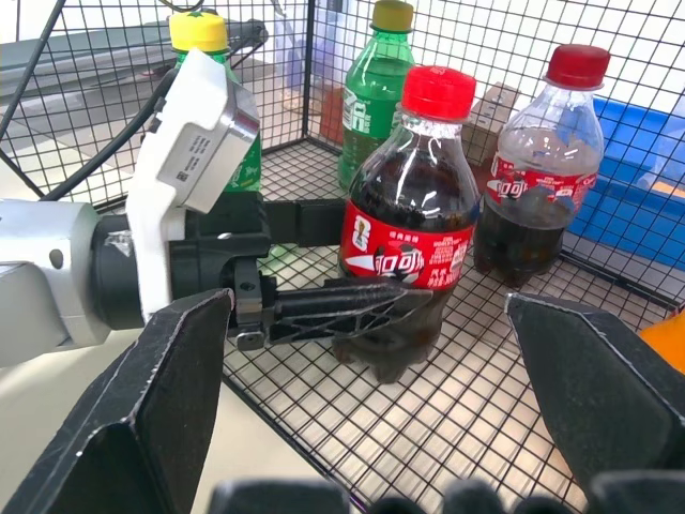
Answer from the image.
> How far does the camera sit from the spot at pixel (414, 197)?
18.7 centimetres
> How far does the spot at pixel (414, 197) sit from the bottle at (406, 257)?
2.8 centimetres
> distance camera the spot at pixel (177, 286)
15.9 centimetres
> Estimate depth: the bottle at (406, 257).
19.6 centimetres
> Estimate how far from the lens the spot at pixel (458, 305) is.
30.8 centimetres
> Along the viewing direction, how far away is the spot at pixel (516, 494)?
20.8 centimetres
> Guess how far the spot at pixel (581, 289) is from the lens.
32.7 centimetres
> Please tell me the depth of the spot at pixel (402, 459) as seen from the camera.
21.8 centimetres
